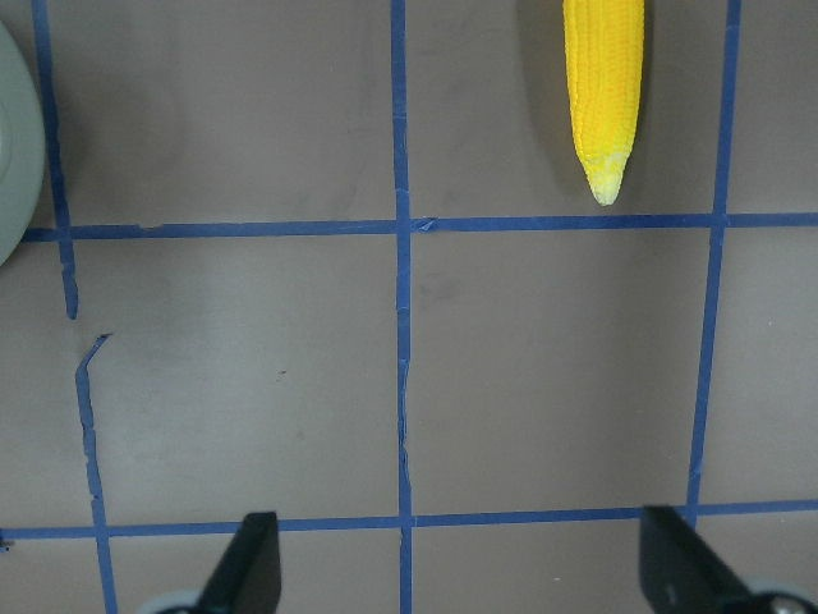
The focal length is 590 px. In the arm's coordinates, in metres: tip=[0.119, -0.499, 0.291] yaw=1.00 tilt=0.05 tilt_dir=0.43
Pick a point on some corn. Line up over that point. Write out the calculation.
Corn: at (603, 28)
Where the gripper would land: (412, 333)
Offset right in the image ~ 0.123 m
Offset up in the image ~ 0.200 m
Image right, in the arm's axes = (cos(yaw), sin(yaw)) = (cos(1.00), sin(1.00)) = (0.540, 0.841)
Image up, in the arm's axes = (-sin(yaw), cos(yaw)) = (-0.841, 0.540)
Move = offset right * image right + offset up * image up = 0.123 * (0.540, 0.841) + 0.200 * (-0.841, 0.540) = (-0.102, 0.211) m
Target = tip + move = (0.119, -0.499) + (-0.102, 0.211) = (0.017, -0.288) m
Distance to move = sqrt((-0.102)**2 + 0.211**2) = 0.234 m
Lined up before moving (within 0.02 m)? 0.234 >= 0.02, so no
